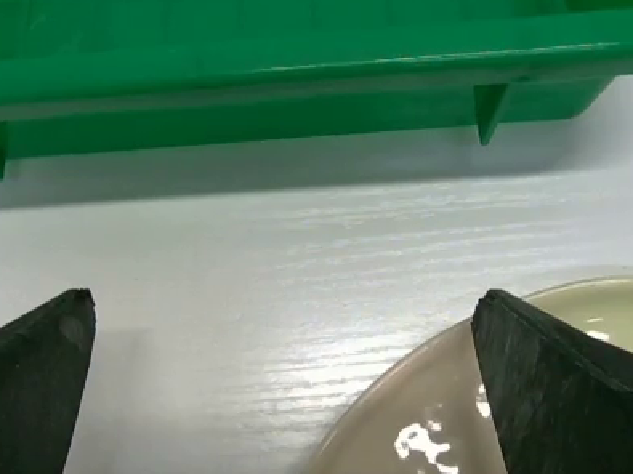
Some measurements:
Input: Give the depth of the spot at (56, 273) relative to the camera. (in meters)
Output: Somewhere near 0.184m.
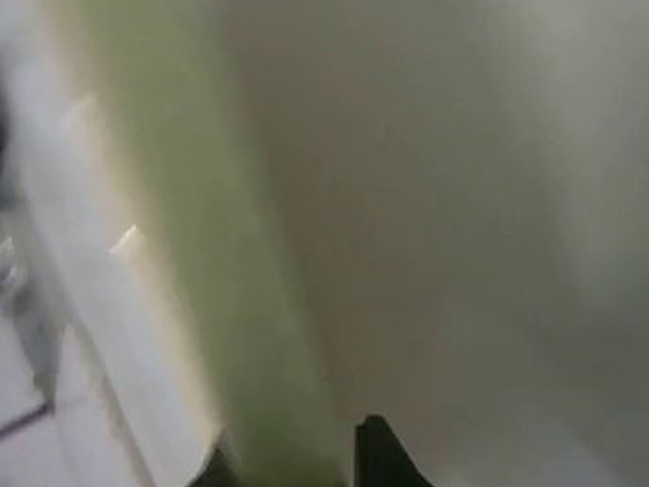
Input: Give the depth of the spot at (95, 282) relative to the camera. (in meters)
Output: Somewhere near 0.352m.
